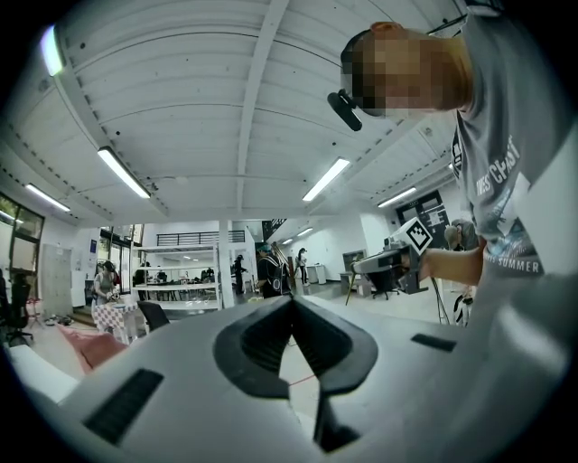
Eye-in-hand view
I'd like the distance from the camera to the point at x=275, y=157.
1.90 m.

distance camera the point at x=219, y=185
2.34 m.

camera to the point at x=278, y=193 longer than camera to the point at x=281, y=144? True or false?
True.

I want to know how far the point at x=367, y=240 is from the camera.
3.43 m.

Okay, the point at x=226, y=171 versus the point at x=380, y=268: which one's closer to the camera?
The point at x=380, y=268.

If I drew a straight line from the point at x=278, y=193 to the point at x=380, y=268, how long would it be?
2.91 m.

